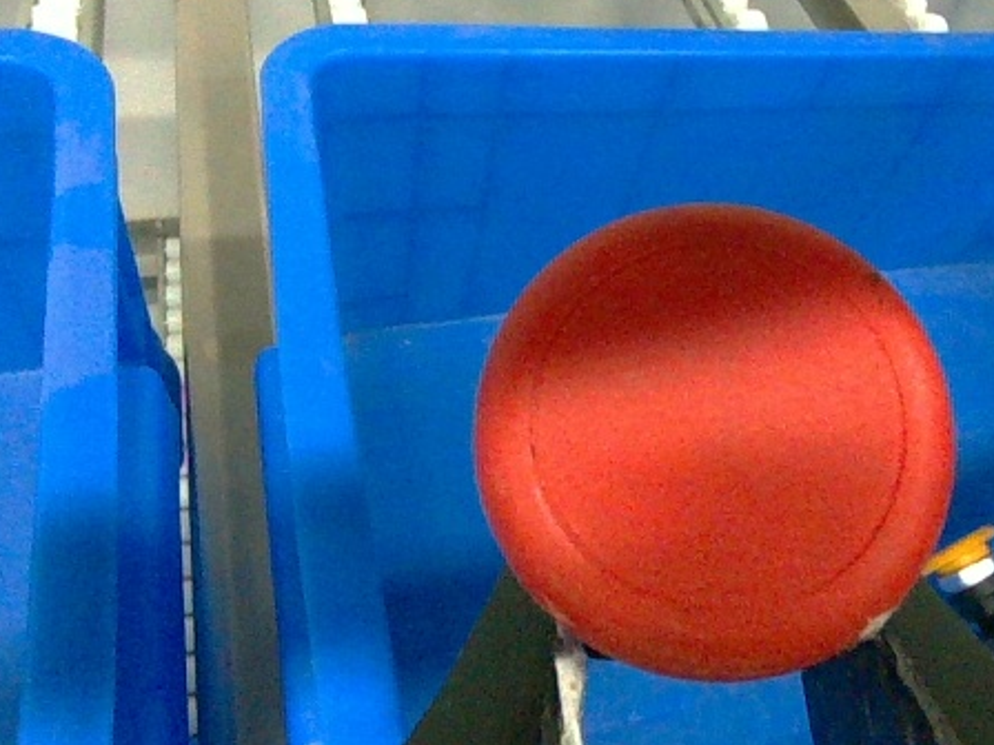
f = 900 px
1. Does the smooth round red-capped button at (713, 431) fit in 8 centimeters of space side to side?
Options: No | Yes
Yes
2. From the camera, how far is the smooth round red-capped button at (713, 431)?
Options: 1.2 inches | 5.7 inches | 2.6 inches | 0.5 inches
2.6 inches
